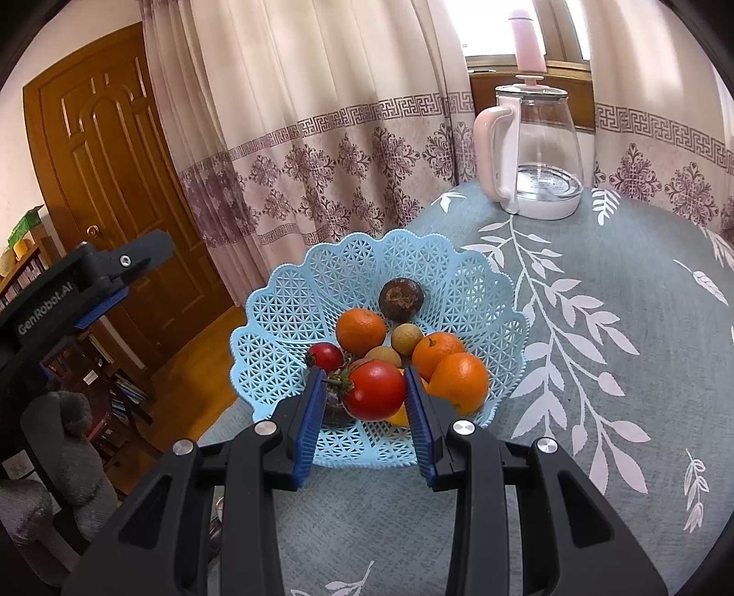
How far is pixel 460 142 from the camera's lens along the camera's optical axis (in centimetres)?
53.1

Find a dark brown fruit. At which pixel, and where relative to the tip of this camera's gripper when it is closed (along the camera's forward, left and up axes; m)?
[400, 292], offset (0.117, -0.031, 0.045)

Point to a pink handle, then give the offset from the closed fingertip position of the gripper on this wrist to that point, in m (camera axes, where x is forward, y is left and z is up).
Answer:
[485,150], offset (0.159, -0.147, 0.223)

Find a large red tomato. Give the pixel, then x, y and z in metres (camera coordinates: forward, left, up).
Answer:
[375, 390], at (0.107, -0.004, -0.035)

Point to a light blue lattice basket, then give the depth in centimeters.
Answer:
[285, 298], 25.3 centimeters

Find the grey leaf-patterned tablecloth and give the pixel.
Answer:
(620, 367)

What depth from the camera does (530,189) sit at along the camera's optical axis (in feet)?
1.100

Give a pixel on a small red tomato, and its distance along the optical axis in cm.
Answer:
(327, 356), 21.1 cm

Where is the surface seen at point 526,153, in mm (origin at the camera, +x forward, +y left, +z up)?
(334, -247, 226)

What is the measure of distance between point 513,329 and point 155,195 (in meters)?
1.742

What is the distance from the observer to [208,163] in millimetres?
1060

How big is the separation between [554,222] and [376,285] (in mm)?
277

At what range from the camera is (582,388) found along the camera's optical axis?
6.37 inches

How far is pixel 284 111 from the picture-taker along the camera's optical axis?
744 millimetres

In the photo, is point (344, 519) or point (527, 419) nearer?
point (344, 519)

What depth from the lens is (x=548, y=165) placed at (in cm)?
34.1

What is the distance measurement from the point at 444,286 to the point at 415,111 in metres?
0.476

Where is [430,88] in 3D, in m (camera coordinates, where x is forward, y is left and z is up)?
(0.449, -0.135, 0.440)

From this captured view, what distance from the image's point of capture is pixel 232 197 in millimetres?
1197

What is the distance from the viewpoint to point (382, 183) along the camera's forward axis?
701 mm

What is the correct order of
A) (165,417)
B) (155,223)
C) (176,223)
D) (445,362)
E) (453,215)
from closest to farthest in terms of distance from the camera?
(445,362), (453,215), (165,417), (155,223), (176,223)

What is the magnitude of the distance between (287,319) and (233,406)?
0.099m

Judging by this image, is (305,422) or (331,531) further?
(331,531)
